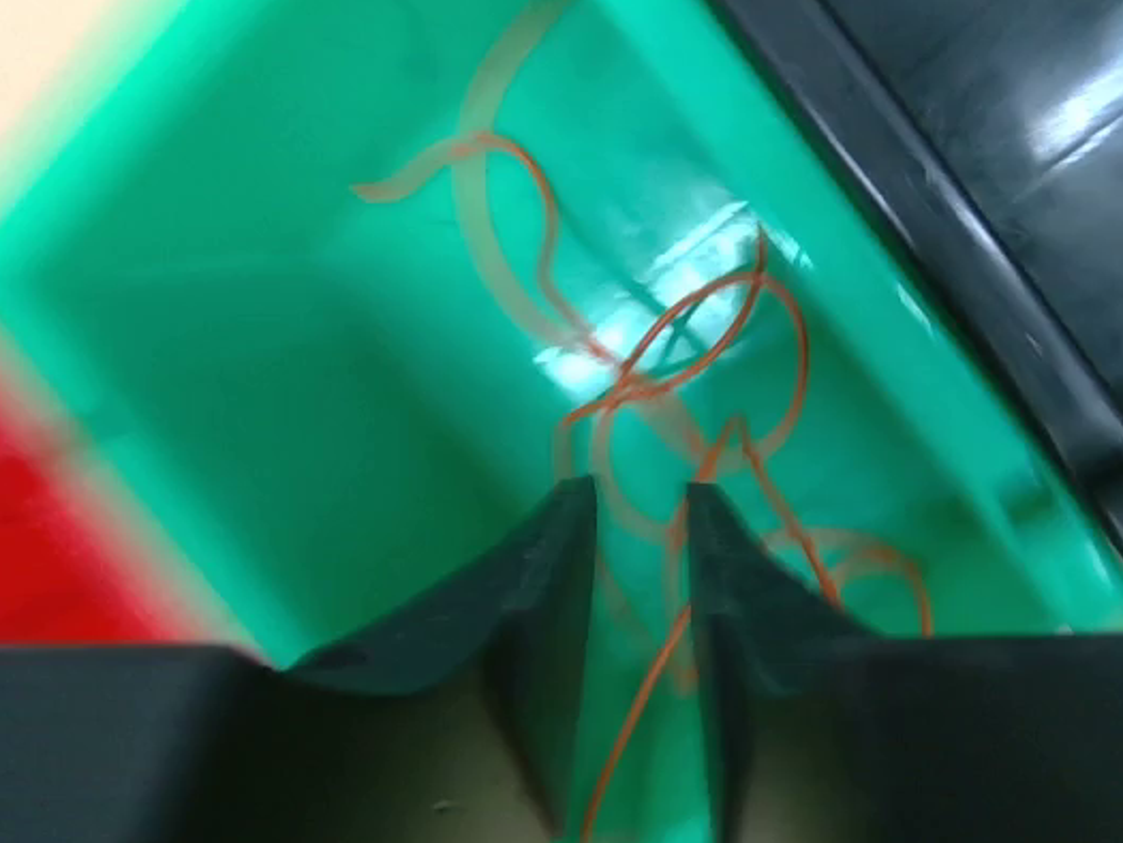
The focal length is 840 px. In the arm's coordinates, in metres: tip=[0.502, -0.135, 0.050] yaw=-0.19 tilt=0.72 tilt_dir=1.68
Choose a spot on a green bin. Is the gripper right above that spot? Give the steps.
Green bin: at (326, 396)
Spot straight below the gripper: (674, 455)
Gap right in the picture ≈ -0.065 m
Gap up in the picture ≈ 0.014 m
Picture right, in the arm's axes = (cos(yaw), sin(yaw)) = (cos(-0.19), sin(-0.19)) = (0.982, -0.189)
Picture up, in the arm's axes = (-sin(yaw), cos(yaw)) = (0.189, 0.982)
Move = gap right * picture right + gap up * picture up = -0.065 * (0.982, -0.189) + 0.014 * (0.189, 0.982) = (-0.061, 0.026) m
Target = tip + move = (0.502, -0.135) + (-0.061, 0.026) = (0.441, -0.109) m
Distance to move = sqrt((-0.061)^2 + 0.026^2) = 0.066 m
Lined up (within 0.02 m)? 0.066 >= 0.02, so no
